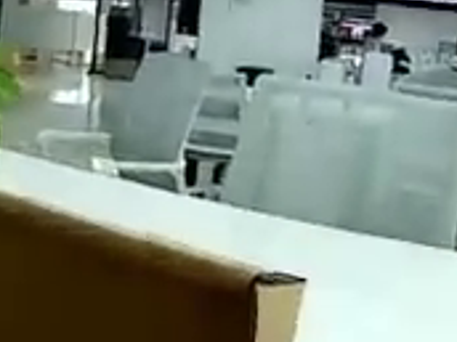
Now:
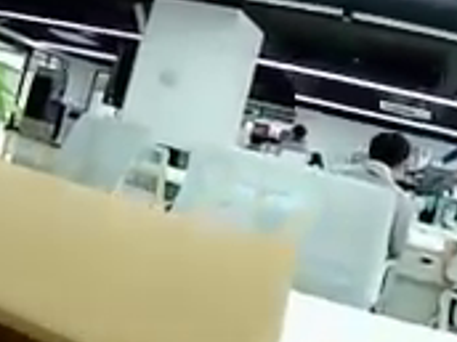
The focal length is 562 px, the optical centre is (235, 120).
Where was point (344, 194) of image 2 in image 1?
[419, 118]
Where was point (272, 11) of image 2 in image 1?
out of view
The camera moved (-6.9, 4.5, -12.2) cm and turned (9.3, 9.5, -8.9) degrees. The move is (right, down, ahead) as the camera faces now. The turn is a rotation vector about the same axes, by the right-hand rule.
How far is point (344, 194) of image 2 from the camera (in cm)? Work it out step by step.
Same point in image 1: (419, 118)
Lens distortion: too large to triangulate
Estimated depth ≈ 114.4 cm
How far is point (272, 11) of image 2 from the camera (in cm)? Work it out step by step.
Same point in image 1: out of view, so can't triangulate
Estimated depth ≈ 488.4 cm
